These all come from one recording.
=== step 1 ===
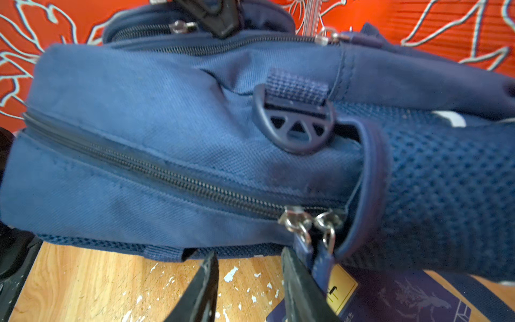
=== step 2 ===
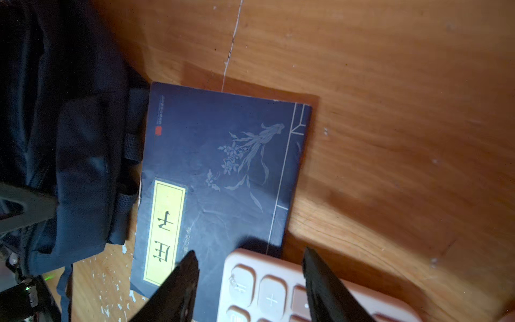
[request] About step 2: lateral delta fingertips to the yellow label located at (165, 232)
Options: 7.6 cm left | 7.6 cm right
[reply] 7.6 cm left
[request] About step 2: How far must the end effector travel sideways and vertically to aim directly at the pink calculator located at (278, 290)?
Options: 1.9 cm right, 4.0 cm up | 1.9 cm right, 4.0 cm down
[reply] 1.9 cm right, 4.0 cm down
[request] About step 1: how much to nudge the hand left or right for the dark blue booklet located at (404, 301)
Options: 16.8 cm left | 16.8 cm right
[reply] 16.8 cm right
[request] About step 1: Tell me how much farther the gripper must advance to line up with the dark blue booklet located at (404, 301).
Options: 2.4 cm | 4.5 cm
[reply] 4.5 cm
